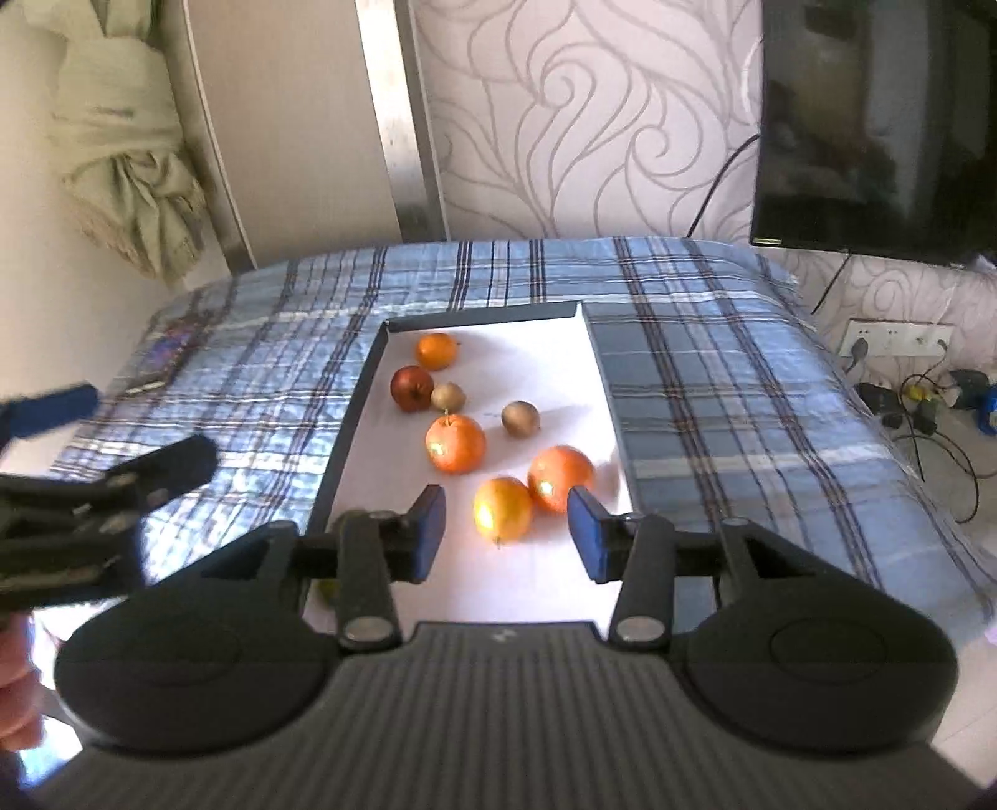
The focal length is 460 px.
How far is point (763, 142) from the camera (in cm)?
48.4
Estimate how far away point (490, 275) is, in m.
0.530
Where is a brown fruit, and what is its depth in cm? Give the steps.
Location: (521, 417)
Edges: (501, 419), (539, 419)
Size in pixels = 539 - 501 = 38 px
Actual size ≈ 2.6 cm
Depth = focal length × actual size / size in pixels = 460 × 2.6 / 38 = 31.5 cm
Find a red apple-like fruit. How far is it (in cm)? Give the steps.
Location: (410, 384)
Edges: (412, 365), (412, 412)
Size in pixels = 412 - 365 = 47 px
Actual size ≈ 3.6 cm
Depth = focal length × actual size / size in pixels = 460 × 3.6 / 47 = 35.2 cm
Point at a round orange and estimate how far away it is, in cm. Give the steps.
Location: (562, 468)
Edges: (535, 499), (583, 454)
Size in pixels = √((583 - 535)² + (499 - 454)²) = 66 px
Actual size ≈ 3.7 cm
Depth = focal length × actual size / size in pixels = 460 × 3.7 / 66 = 25.8 cm
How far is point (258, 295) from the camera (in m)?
0.565
